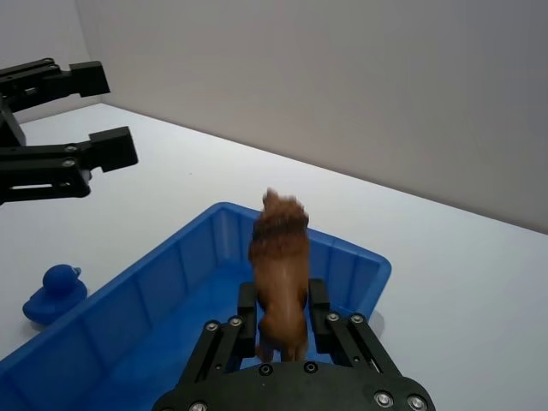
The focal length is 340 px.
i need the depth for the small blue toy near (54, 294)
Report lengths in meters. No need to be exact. ~0.30 m.
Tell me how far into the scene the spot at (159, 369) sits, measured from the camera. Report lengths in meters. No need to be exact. ~0.27 m.
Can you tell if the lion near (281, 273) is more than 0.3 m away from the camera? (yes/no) No.
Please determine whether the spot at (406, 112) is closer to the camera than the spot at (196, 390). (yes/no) No.
